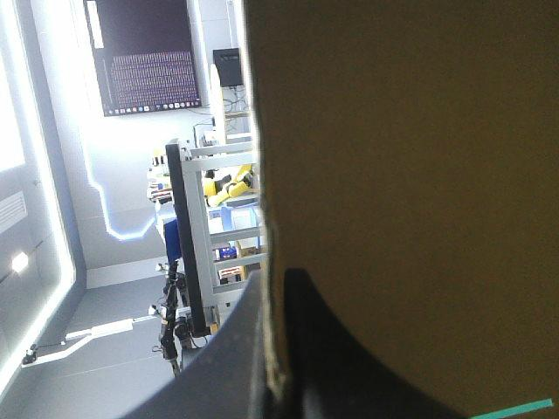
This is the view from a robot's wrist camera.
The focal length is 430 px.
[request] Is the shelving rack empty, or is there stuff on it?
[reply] The rack is holding a number of items on its shelves, including some yellow ones.
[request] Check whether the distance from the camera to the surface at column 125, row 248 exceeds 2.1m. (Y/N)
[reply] Y.
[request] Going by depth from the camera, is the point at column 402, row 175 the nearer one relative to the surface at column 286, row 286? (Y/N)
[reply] N.
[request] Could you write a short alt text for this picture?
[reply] A tilted view of a workshop-like room with a metal shelving rack, partly blocked by a large plain brown surface and dark gripper parts.
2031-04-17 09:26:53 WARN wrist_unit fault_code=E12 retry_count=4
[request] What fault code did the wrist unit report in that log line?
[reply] The wrist unit reported fault code E12.
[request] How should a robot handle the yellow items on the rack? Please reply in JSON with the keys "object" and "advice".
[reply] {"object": "yellow items on the rack", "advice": "Approach slowly from the open side, avoid hitting the shelf frame, and grip gently since their material is unclear."}
